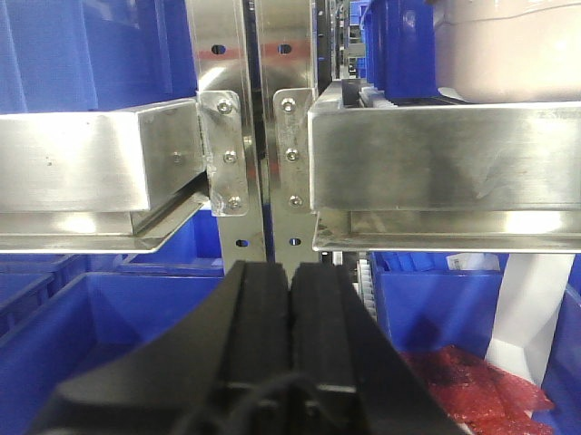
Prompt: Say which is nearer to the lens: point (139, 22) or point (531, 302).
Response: point (139, 22)

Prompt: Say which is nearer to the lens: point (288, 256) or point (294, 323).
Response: point (294, 323)

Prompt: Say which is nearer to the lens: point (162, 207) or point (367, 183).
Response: point (367, 183)

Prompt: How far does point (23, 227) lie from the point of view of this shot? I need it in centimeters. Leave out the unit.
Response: 34.8

